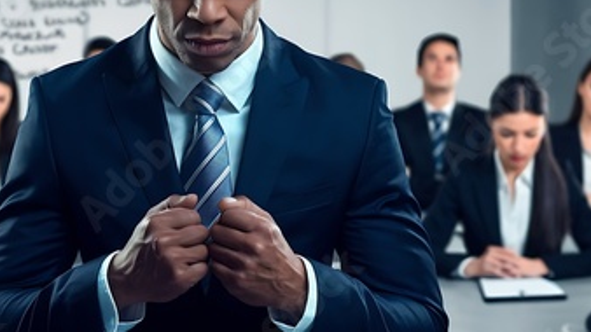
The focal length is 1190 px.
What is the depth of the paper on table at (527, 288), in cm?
347.1
